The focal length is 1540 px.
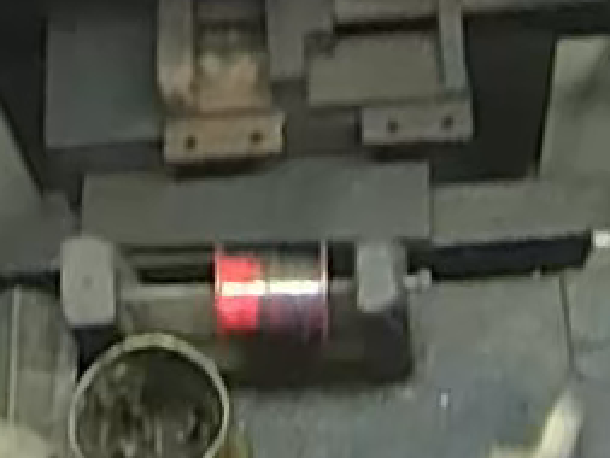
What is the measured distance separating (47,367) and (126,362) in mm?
39

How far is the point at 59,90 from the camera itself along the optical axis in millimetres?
1149

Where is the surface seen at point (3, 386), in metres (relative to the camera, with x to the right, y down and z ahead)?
(-0.149, 0.078, 0.791)

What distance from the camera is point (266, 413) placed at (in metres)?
0.854

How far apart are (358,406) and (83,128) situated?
15.17 inches

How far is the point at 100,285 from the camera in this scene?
0.735m

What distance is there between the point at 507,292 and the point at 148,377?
0.208 meters

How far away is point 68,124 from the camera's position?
1144 mm

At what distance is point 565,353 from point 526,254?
0.299 m

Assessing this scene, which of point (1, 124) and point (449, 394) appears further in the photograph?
point (1, 124)

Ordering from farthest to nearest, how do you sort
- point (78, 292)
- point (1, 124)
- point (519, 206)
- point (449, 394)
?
point (1, 124) > point (519, 206) > point (449, 394) > point (78, 292)

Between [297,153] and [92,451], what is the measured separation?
0.388 metres

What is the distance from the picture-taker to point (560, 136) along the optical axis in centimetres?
157.2

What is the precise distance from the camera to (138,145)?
3.796ft

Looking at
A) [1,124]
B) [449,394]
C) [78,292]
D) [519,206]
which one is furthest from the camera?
[1,124]

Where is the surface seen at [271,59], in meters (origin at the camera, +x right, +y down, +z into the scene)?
(-0.023, -0.119, 1.086)

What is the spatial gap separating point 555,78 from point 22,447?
894mm

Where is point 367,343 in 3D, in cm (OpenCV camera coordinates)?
(3.2, 5.8, 77.9)

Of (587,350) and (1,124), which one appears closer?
(587,350)

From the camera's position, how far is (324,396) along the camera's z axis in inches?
33.70

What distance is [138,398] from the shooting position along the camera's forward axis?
2.690ft

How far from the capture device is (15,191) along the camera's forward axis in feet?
5.167
